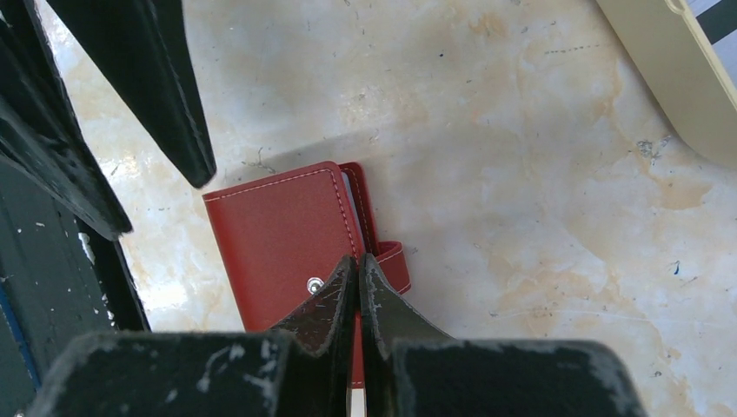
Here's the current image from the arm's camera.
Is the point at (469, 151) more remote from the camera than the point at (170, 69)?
yes
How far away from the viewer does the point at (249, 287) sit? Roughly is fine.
about 172 millimeters
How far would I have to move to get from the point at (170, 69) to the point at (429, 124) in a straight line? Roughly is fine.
about 111 millimeters
